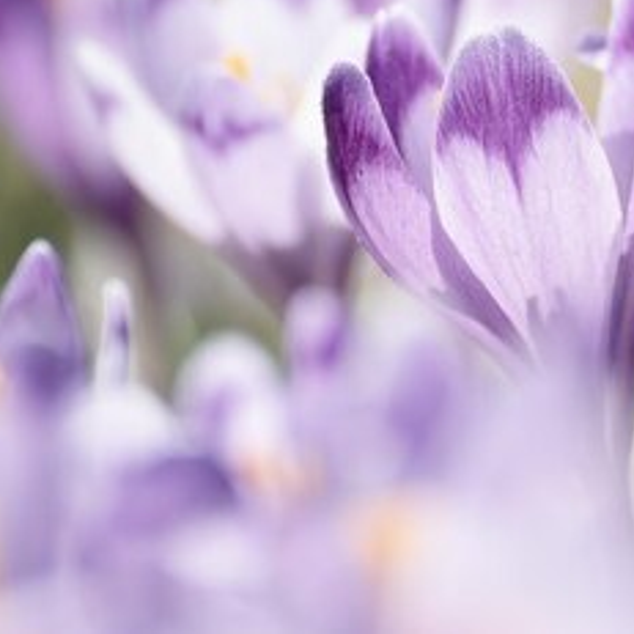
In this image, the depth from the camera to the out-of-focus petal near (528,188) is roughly 36 centimeters.
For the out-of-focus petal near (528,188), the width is 2 centimeters.
